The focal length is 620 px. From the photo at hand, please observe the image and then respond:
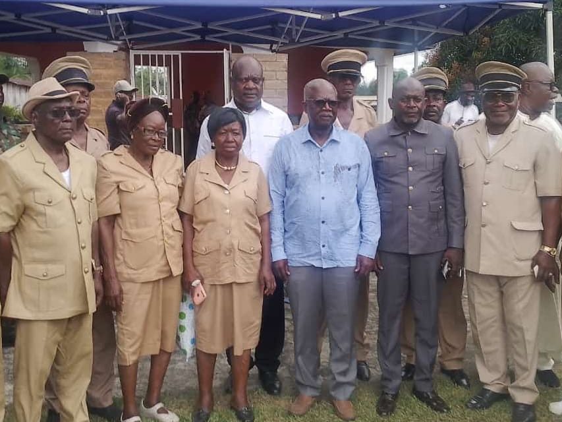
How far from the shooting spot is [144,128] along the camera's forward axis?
11.3ft

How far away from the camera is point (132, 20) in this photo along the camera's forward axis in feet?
26.6

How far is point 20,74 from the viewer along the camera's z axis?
25.6m

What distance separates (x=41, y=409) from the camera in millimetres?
3625

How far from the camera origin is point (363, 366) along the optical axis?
4.50 m

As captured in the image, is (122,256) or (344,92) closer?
(122,256)

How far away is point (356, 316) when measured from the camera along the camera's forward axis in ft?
14.4

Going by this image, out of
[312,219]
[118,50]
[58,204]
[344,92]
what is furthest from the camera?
[118,50]

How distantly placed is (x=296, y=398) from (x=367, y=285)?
0.92 m

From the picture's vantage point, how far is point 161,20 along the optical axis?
8.34 m

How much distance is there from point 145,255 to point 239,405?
114 centimetres

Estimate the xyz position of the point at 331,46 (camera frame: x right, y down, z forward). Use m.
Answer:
(0.85, -2.80, 10.61)

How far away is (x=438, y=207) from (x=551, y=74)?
1951 millimetres

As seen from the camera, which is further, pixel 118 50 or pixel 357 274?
pixel 118 50

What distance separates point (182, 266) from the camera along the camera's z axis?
360 centimetres

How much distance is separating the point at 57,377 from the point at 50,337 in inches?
11.7

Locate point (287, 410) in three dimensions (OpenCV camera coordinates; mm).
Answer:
(42, 1269, 3958)

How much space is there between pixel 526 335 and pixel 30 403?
9.35 feet

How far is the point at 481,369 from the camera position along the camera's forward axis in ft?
13.3

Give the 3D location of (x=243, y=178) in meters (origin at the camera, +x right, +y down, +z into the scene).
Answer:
(-0.22, -0.19, 3.66)

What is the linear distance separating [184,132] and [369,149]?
27.9 feet

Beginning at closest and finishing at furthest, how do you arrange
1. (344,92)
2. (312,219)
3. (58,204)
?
(58,204), (312,219), (344,92)

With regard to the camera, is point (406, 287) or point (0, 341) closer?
point (0, 341)
